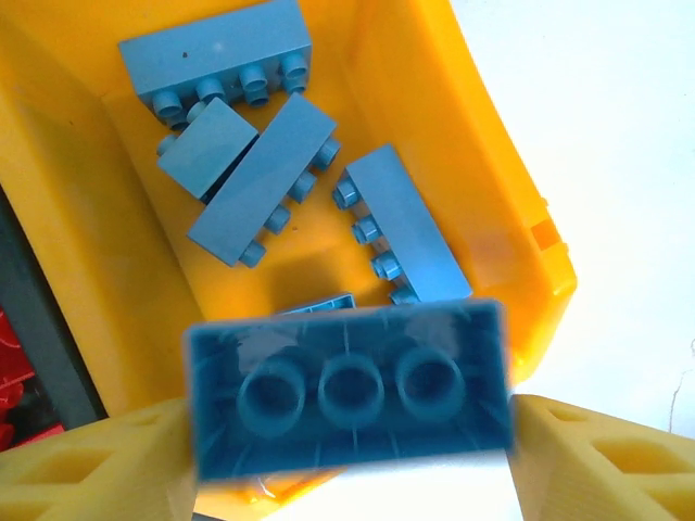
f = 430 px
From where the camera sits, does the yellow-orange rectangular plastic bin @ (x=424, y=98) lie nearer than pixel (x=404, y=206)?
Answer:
Yes
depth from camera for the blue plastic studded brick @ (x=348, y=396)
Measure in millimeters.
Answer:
83 millimeters
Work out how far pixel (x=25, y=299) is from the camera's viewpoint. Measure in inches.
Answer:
3.9 inches
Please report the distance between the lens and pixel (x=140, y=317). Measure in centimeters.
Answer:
11.6 centimeters
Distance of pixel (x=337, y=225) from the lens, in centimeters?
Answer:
18.2 centimeters
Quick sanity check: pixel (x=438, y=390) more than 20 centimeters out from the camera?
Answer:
No
